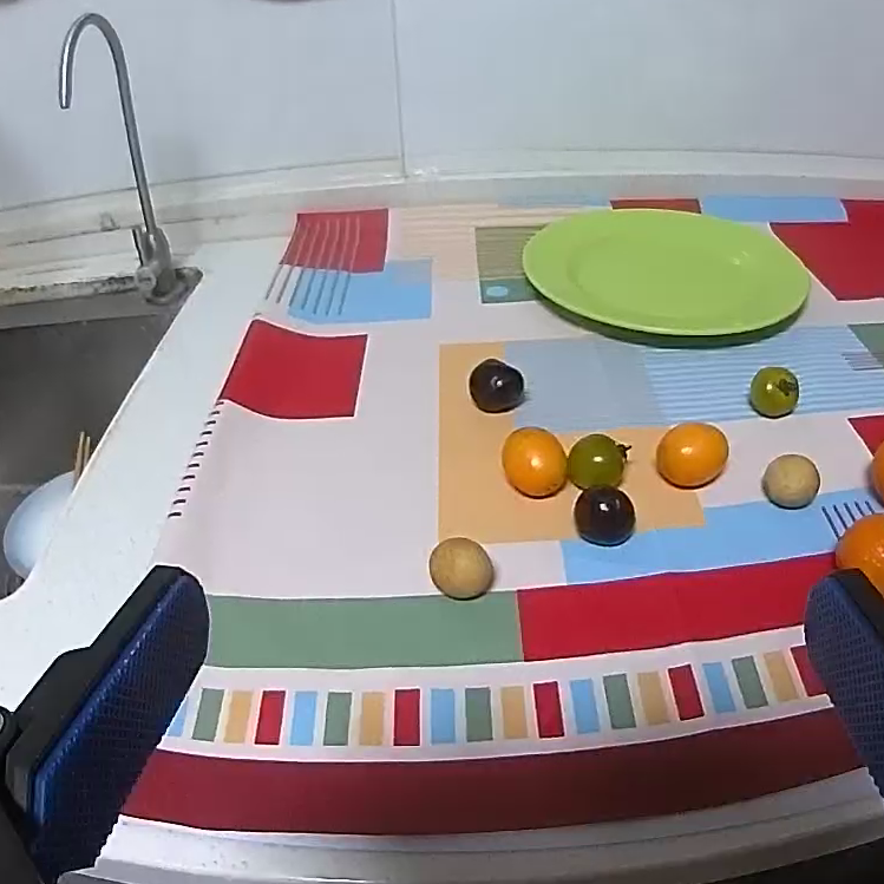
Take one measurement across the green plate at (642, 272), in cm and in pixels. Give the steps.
Actual size ≈ 21.6 cm
Edge pixels: (523, 263), (808, 282)
Size in pixels = √((808 - 523)² + (282 - 263)²) = 286 px
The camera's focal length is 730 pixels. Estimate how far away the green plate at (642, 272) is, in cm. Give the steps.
Distance = focal length · actual size / size in pixels = 730 · 21.6 / 286 = 55.1 cm
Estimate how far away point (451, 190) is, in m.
0.647
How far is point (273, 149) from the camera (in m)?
0.627
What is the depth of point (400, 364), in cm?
45.6
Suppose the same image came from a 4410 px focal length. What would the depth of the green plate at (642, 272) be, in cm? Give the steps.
Distance = focal length · actual size / size in pixels = 4410 · 21.6 / 286 = 333.1 cm
